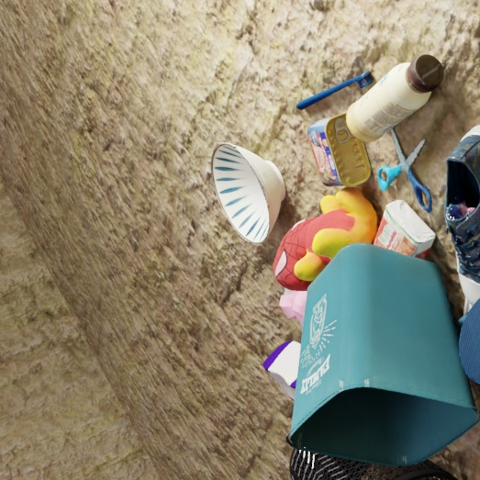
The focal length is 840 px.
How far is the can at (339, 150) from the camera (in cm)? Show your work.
Opposite edges: (330, 118), (351, 187)
Actual span: about 10.0 cm
Span in the image = sqrt((351 - 330)^2 + (187 - 118)^2) = 72 px
Distance = focal length * actual span / span in the image = 840 * 10.0 / 72 = 116.7 cm
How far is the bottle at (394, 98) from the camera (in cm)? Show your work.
Opposite edges: (353, 135), (439, 60)
Actual span: about 13.8 cm
Span in the image = sqrt((439 - 353)^2 + (135 - 60)^2) = 114 px
Distance = focal length * actual span / span in the image = 840 * 13.8 / 114 = 101.7 cm
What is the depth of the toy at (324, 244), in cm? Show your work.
Opposite edges: (274, 273), (371, 202)
Actual span: about 17.6 cm
Span in the image = sqrt((371 - 274)^2 + (273 - 202)^2) = 120 px
Distance = focal length * actual span / span in the image = 840 * 17.6 / 120 = 123.2 cm
